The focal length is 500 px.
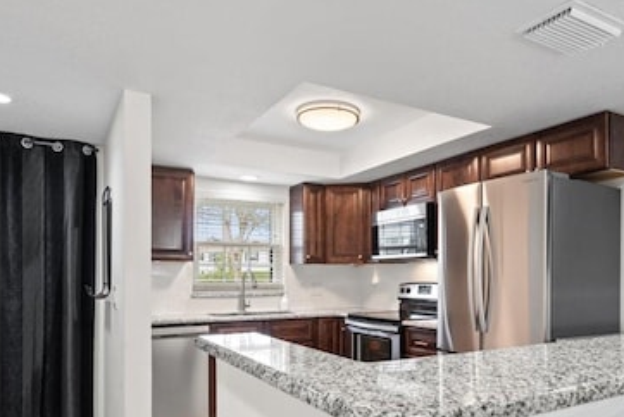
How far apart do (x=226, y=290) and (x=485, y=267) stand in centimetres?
267

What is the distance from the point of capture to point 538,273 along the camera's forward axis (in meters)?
2.62

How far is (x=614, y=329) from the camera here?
2.77 meters

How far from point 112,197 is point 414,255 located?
7.42 feet

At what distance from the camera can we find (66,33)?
2.07 meters

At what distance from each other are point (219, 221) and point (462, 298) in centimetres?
265

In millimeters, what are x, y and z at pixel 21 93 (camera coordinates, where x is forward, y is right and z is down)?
(2746, -1462, -564)

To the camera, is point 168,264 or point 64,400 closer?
point 64,400

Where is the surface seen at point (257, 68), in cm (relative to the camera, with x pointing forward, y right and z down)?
(231, -23, -61)

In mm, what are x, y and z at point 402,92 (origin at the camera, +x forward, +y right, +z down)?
(2535, 461, -572)

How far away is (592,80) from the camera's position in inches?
91.8

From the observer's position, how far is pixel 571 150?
2863mm

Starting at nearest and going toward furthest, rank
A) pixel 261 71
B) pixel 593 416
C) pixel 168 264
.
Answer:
pixel 593 416, pixel 261 71, pixel 168 264

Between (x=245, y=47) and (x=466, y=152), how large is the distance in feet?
6.88

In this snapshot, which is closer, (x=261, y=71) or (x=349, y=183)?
(x=261, y=71)

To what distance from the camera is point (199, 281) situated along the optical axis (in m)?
4.71

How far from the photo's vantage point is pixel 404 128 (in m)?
3.86

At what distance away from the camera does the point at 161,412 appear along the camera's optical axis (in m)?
3.79

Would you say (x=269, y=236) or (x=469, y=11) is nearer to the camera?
(x=469, y=11)

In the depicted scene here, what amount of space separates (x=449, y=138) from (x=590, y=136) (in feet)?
2.99

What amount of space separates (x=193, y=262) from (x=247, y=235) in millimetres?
606

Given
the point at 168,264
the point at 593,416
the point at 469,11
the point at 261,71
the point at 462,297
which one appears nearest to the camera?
the point at 593,416

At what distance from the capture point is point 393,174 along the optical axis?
14.6 feet
